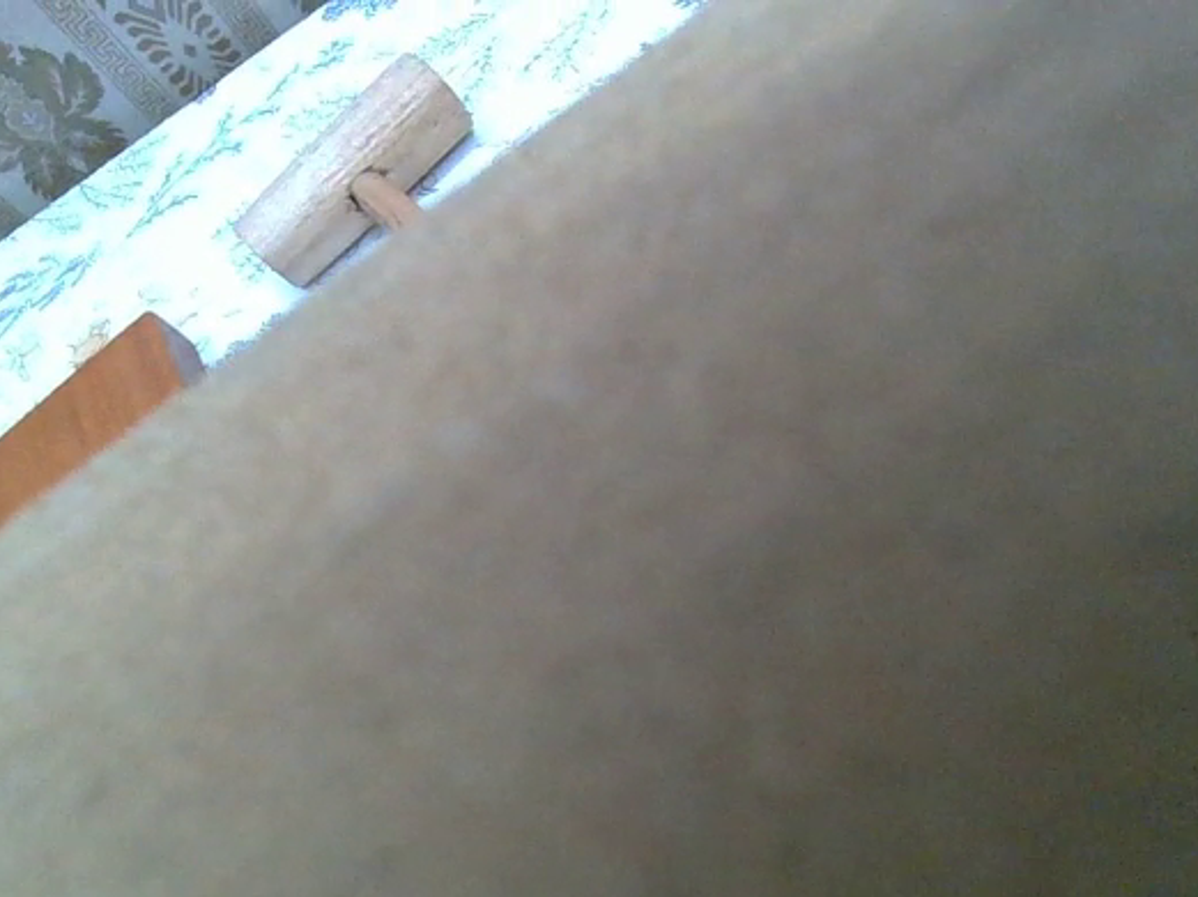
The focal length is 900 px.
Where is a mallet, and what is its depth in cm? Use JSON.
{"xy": [352, 178], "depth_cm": 25.1}
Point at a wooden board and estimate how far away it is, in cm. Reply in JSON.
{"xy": [148, 362], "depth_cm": 25.9}
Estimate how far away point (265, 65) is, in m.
0.347
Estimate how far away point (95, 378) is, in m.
0.267
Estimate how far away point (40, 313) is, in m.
0.339
